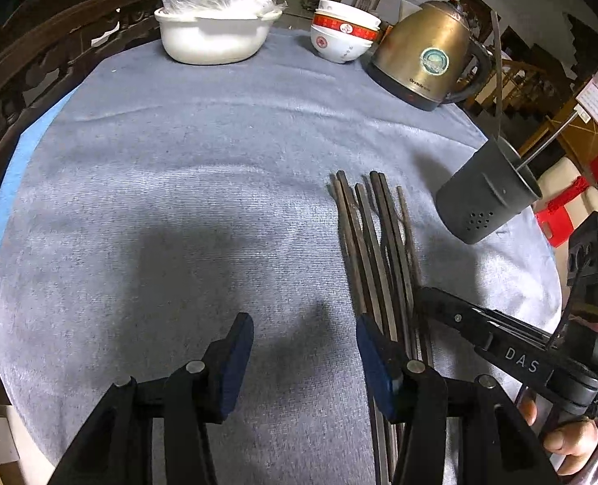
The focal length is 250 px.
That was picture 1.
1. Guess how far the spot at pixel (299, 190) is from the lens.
19.4 centimetres.
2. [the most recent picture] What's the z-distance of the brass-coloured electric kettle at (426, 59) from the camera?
29.2 centimetres.
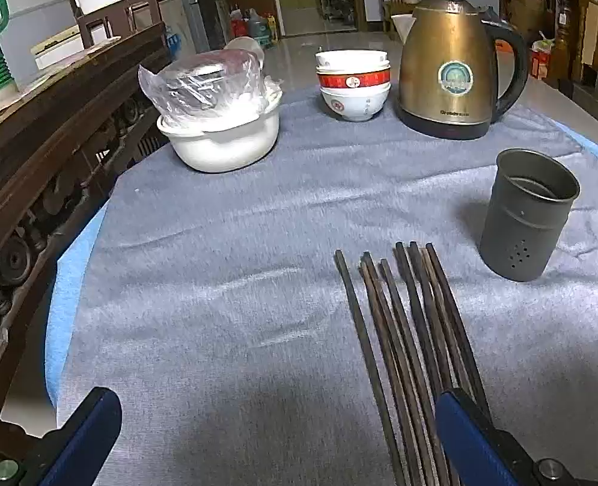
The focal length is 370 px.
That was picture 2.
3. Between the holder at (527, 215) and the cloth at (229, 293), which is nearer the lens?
The holder.
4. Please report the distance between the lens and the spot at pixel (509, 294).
29.9 centimetres.
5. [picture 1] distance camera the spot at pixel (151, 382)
6.8 centimetres.
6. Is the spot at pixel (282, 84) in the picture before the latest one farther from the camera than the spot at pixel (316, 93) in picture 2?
No.
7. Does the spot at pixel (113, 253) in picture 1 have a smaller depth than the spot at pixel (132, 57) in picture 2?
Yes.
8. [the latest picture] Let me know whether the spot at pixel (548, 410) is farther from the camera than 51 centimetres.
No.
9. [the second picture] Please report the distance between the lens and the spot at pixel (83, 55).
60.4 centimetres.
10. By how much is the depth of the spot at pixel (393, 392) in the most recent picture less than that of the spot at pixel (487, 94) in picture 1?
178.5 centimetres.
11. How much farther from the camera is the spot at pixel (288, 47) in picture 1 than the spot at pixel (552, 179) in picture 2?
7.8 centimetres.
